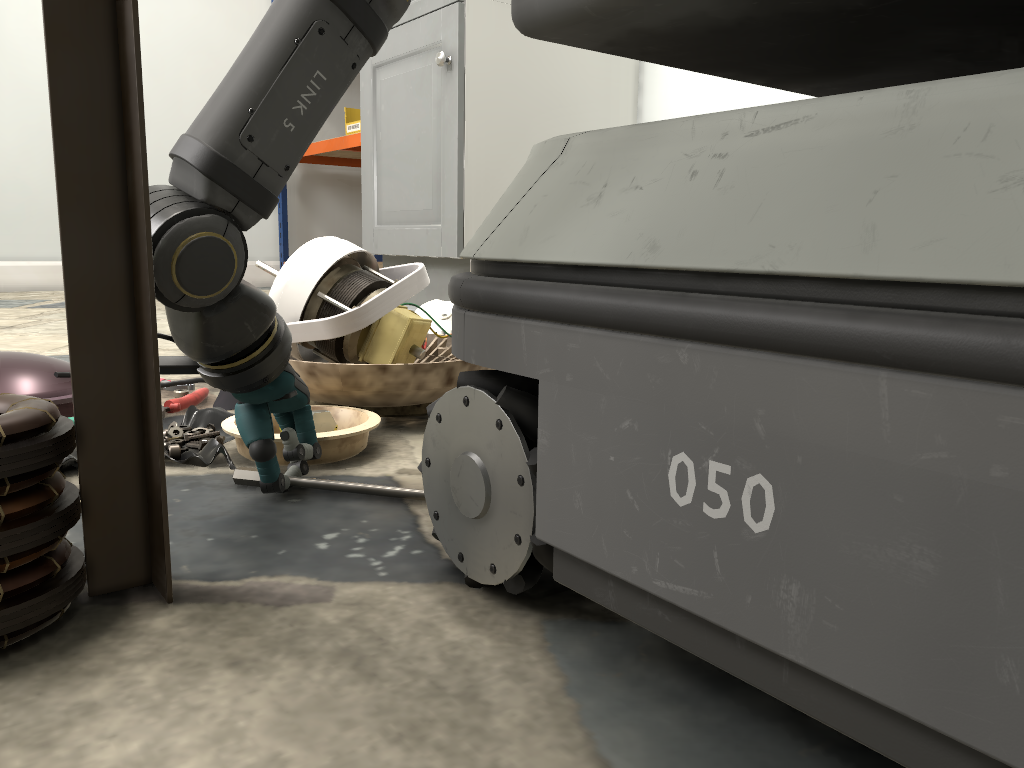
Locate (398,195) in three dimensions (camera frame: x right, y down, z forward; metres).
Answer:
(-0.298, -0.495, 2.119)

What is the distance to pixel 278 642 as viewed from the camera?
38.6 centimetres

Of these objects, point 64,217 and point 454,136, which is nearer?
point 64,217

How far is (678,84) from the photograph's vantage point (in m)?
2.08

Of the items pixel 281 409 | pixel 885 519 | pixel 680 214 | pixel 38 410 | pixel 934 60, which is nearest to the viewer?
pixel 885 519

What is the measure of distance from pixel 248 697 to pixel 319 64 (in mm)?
348

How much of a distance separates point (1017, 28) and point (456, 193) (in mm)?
1592

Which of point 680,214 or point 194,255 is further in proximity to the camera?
point 194,255

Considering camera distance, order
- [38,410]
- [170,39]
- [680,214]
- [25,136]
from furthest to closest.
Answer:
[170,39] → [25,136] → [38,410] → [680,214]

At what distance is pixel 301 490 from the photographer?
62.0cm

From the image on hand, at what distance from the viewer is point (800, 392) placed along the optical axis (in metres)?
0.25

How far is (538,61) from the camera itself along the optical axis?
77.80 inches

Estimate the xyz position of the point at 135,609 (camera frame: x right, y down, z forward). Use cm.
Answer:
(-19.5, 11.7, 41.8)

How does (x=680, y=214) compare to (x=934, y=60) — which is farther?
(x=934, y=60)

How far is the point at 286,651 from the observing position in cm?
37.8

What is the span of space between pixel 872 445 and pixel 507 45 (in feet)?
6.15

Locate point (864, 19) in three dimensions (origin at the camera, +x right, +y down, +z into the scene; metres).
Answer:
(0.158, -0.164, 0.363)

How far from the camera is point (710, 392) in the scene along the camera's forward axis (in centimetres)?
28.2

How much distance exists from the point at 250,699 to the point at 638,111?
210.1 centimetres

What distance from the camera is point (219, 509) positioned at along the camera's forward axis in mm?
573

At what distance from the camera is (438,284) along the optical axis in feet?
6.96

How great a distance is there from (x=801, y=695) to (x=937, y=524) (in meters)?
0.09

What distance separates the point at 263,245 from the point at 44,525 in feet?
9.75
